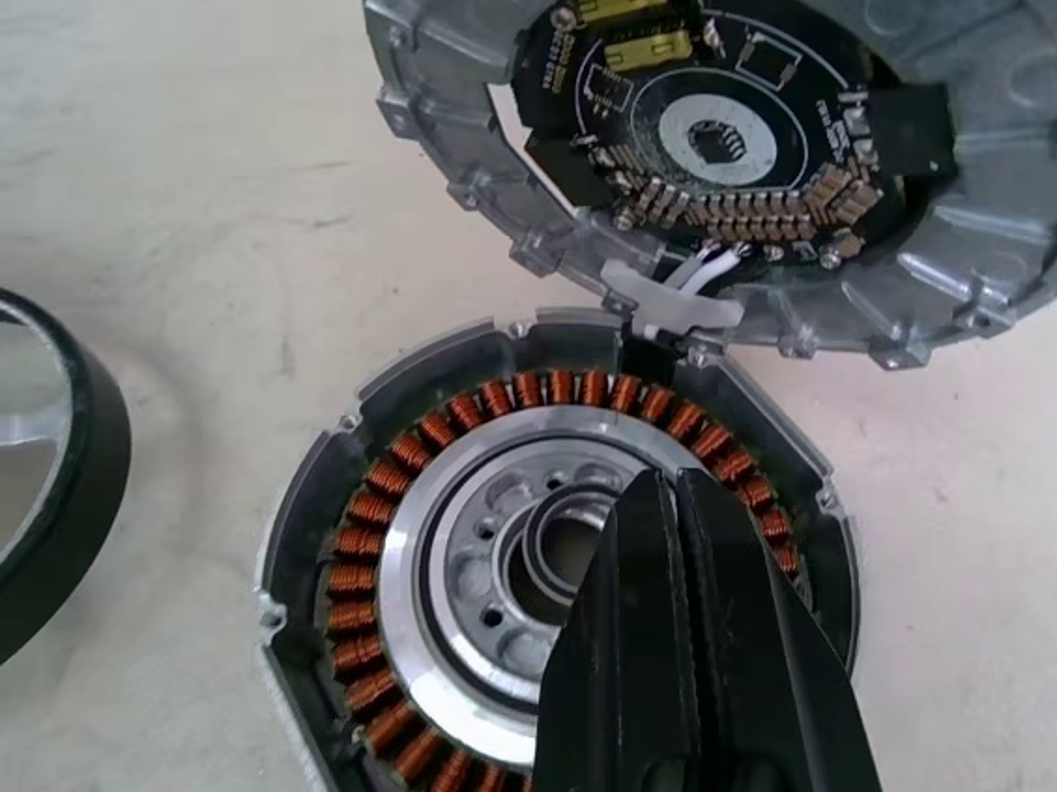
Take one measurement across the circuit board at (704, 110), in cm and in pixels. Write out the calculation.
True size ≈ 5.2 cm
Endpoints: (518, 61), (947, 176)
Apparent size = √((947 − 518)² + (176 − 61)²) = 444 px
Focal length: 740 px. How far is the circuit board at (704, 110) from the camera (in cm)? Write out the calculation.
Depth = focal length × true size ÷ apparent size = 740 × 5.2 ÷ 444 = 8.7 cm
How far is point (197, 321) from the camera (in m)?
0.165
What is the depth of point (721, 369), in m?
0.129
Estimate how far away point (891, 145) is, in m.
0.079
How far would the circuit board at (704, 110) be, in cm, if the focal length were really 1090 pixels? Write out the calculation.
Depth = focal length × true size ÷ apparent size = 1090 × 5.2 ÷ 444 = 12.8 cm
